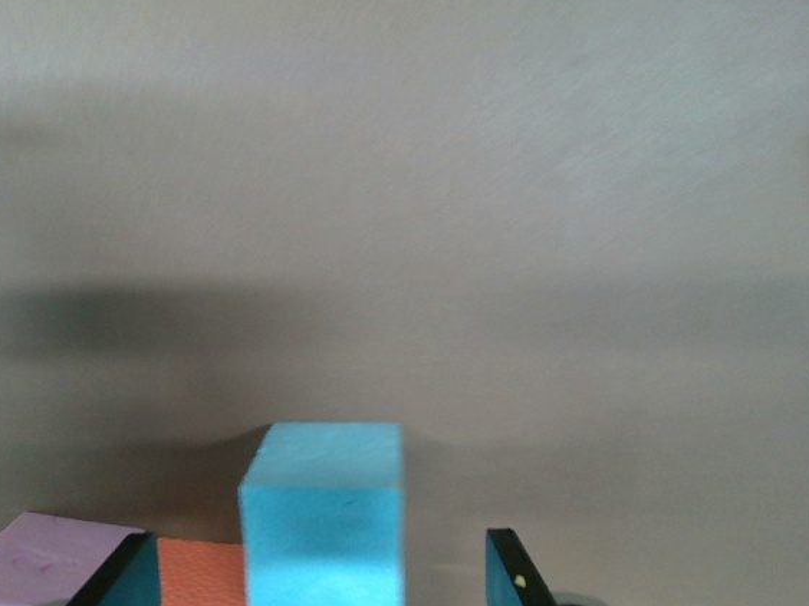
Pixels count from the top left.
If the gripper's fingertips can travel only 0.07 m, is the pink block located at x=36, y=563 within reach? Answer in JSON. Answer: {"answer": false}
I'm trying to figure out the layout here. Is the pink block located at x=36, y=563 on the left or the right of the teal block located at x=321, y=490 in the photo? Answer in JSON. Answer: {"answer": "left"}
